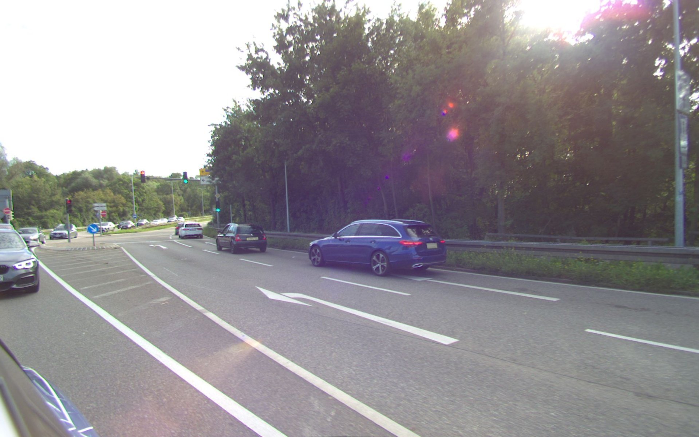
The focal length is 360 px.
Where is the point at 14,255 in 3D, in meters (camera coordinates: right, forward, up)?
(-7.53, 8.31, -0.85)

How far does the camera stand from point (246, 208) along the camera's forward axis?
43.3 metres

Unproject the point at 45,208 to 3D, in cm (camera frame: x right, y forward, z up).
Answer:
(-5854, 7121, 158)

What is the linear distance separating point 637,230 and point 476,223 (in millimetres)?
9016

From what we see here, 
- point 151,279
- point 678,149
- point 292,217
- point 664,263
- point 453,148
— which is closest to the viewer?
point 664,263

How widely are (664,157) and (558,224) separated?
483 cm

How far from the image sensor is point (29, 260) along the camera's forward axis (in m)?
8.59

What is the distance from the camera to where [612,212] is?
1291 centimetres

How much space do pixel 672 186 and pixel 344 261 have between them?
10.0 metres

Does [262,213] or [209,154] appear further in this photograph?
[262,213]

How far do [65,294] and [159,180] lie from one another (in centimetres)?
2984

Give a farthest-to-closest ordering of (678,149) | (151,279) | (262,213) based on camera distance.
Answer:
(262,213), (678,149), (151,279)

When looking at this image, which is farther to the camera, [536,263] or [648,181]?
[648,181]

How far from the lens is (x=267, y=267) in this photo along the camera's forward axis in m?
12.0

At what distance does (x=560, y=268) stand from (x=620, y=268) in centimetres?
111

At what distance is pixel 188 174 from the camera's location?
116ft

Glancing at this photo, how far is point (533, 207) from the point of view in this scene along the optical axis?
47.6ft

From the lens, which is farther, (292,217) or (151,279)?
(292,217)

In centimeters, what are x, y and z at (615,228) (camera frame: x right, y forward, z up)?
(957, 1280, -37)

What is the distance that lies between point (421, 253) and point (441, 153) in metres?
12.2

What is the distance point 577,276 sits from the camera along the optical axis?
26.2 feet

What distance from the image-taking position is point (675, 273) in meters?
6.97

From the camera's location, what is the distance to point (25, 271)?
8.28 meters
